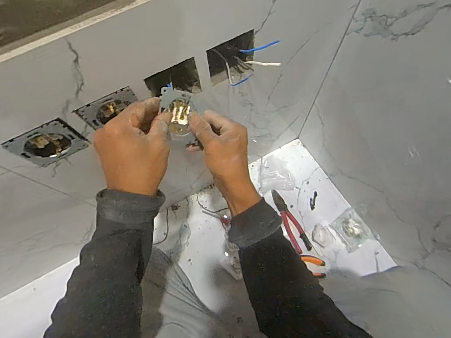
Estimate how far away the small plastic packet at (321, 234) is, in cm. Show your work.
Edges: (313, 229), (332, 243)
True size parallel to the image plane ~ 6.8 cm
Size in pixels = sqrt((332 - 313)**2 + (243 - 229)**2) = 24 px
Focal length ~ 250 px
Distance = focal length * true size / size in pixels = 250 * 6.8 / 24 = 70.8 cm
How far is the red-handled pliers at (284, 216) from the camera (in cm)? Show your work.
Edges: (274, 189), (308, 250)
True size parallel to the image plane ~ 20.3 cm
Size in pixels = sqrt((308 - 274)**2 + (250 - 189)**2) = 70 px
Distance = focal length * true size / size in pixels = 250 * 20.3 / 70 = 72.5 cm
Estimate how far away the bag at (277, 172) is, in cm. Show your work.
Edges: (273, 154), (273, 190)
True size parallel to the image plane ~ 11.0 cm
Size in pixels = 190 - 154 = 36 px
Distance = focal length * true size / size in pixels = 250 * 11.0 / 36 = 76.4 cm
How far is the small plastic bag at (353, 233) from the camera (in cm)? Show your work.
Edges: (340, 214), (361, 246)
True size parallel to the image plane ~ 10.7 cm
Size in pixels = sqrt((361 - 340)**2 + (246 - 214)**2) = 38 px
Distance = focal length * true size / size in pixels = 250 * 10.7 / 38 = 70.4 cm
